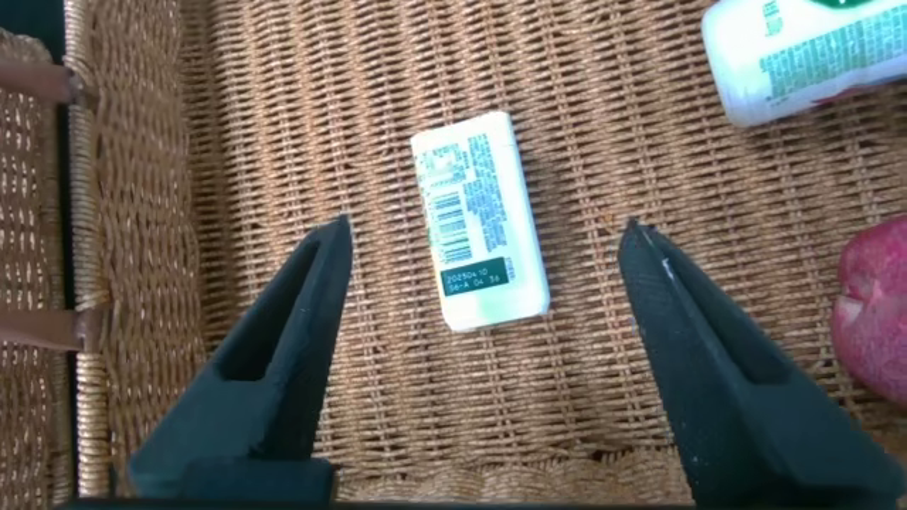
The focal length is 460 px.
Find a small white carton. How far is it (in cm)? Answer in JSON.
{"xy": [481, 220], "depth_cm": 17.7}
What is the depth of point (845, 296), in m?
0.166
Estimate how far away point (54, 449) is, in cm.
24.9
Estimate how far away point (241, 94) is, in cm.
25.6
